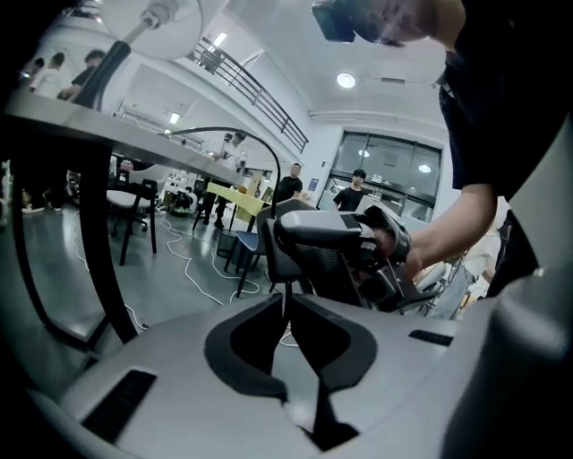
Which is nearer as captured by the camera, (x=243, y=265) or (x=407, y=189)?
(x=243, y=265)

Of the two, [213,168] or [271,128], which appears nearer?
[213,168]

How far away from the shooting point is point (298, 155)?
4.504 meters

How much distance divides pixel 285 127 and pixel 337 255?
15.842 feet

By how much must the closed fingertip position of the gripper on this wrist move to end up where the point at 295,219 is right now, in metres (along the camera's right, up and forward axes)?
(0.000, 0.062, 0.008)

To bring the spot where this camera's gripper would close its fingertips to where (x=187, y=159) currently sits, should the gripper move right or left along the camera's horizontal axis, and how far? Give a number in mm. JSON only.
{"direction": "left", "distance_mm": 107}

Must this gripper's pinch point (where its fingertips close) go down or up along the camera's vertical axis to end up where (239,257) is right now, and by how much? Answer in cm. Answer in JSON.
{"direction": "down", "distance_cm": 22.5}

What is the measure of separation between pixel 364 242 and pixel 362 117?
5433 mm

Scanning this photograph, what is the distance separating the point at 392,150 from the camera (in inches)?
130.94

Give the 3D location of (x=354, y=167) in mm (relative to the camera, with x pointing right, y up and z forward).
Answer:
(2234, 2039, 3983)

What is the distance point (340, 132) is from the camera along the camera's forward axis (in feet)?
13.111

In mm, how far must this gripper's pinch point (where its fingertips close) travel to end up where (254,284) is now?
1192

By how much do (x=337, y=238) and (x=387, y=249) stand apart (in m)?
0.067

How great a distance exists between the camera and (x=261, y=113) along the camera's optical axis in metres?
2.940

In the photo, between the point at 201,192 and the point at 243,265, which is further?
the point at 201,192

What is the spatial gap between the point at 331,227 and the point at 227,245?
1507mm

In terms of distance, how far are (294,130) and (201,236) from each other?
444.4cm

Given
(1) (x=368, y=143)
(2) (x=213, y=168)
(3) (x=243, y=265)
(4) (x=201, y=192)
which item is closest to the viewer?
(2) (x=213, y=168)

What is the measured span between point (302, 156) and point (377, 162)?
2.653 metres

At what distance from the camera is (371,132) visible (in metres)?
3.579

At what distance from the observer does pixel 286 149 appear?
3.957m

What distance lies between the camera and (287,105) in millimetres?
3447

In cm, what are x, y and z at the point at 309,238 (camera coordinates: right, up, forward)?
(2.0, -0.9, 11.5)

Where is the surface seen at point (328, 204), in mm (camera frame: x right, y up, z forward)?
(1389, 800, 4367)

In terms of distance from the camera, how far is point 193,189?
253.3 centimetres

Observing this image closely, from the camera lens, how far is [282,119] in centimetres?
351.5

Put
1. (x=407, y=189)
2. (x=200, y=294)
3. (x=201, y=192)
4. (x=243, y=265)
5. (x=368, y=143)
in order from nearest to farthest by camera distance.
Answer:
(x=200, y=294) → (x=243, y=265) → (x=201, y=192) → (x=407, y=189) → (x=368, y=143)
